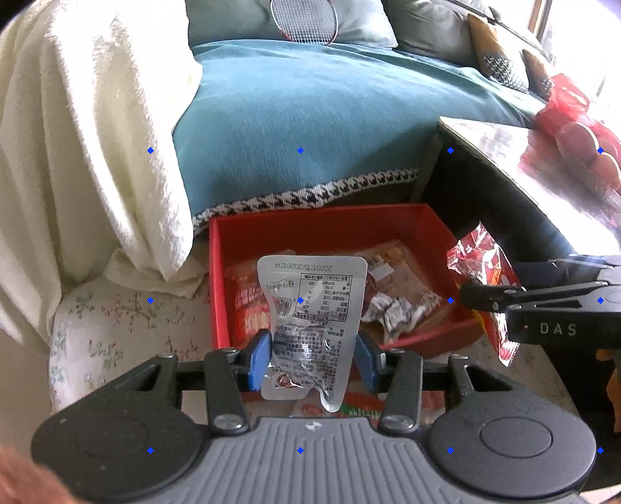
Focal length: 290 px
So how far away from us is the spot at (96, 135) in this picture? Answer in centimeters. Approx. 16.1 cm.
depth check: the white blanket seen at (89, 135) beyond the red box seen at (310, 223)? Nope.
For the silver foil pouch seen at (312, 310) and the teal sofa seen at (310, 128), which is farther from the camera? The teal sofa.
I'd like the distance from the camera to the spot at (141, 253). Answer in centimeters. Approx. 24.4 cm.
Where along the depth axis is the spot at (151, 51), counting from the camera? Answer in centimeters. Approx. 15.8 cm.
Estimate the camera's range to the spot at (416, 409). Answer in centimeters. Approx. 6.3 cm.
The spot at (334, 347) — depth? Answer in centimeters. Approx. 14.1 cm.
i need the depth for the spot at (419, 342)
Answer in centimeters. Approx. 22.6 cm.
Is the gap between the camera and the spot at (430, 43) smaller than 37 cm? Nope.
